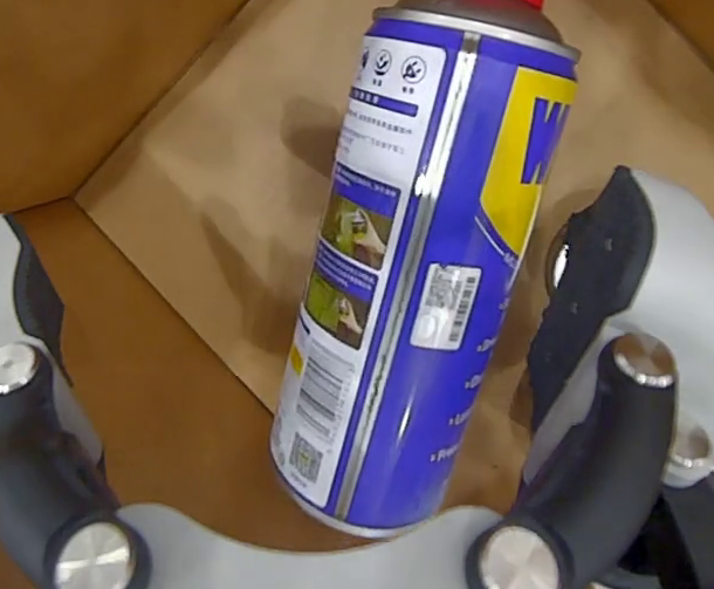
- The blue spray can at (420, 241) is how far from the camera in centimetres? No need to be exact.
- 15 cm
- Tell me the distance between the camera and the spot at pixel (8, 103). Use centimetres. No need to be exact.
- 14 cm
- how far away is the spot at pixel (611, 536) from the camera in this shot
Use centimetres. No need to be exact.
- 7 cm
